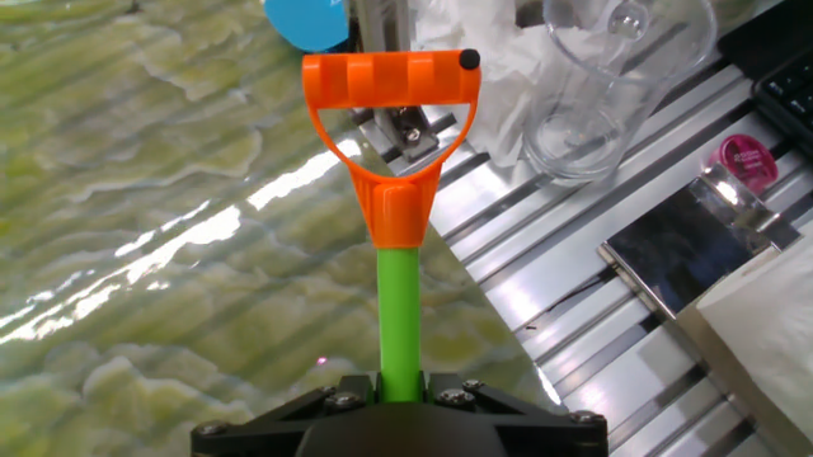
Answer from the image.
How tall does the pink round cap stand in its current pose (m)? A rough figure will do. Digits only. 0.02
